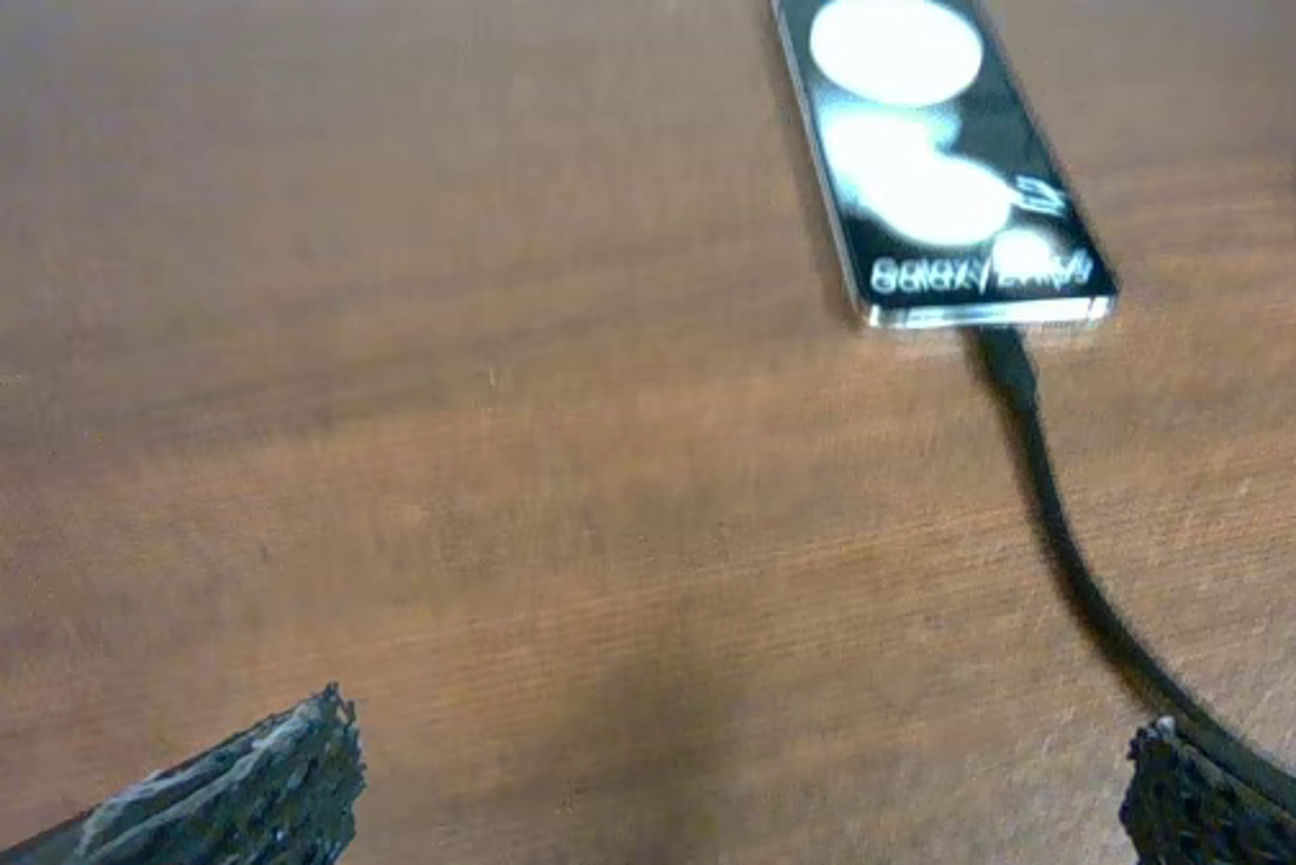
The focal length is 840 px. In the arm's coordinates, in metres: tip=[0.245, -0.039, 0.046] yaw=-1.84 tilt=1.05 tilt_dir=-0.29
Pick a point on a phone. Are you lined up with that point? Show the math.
Phone: pixel (961, 239)
Where the gripper would land if lowered vertically: (743, 849)
Gap right in the image ≈ 0.056 m
Gap up in the image ≈ 0.149 m
Image right, in the arm's axes = (cos(yaw), sin(yaw)) = (cos(-1.84), sin(-1.84)) = (-0.266, -0.964)
Image up, in the arm's axes = (-sin(yaw), cos(yaw)) = (0.964, -0.266)
Move = gap right · image right + gap up · image up = 0.056 · (-0.266, -0.964) + 0.149 · (0.964, -0.266) = (0.129, -0.094) m
New position = tip + move = (0.245, -0.039) + (0.129, -0.094) = (0.374, -0.133) m
Distance to move = √(0.129² + (-0.094)²) = 0.160 m
Lined up (within 0.02 m)? 0.160 ≥ 0.02, so no
